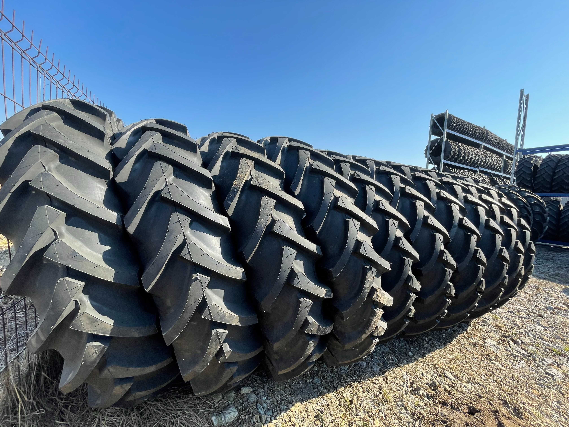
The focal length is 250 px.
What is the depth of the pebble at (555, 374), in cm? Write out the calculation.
Edges: (547, 368), (562, 378)
Real size ≈ 11.8 cm
Apparent size = sqrt((562 - 547)^2 + (378 - 368)^2) = 18 px
Distance = focal length * real size / apparent size = 250 * 11.8 / 18 = 163.9 cm
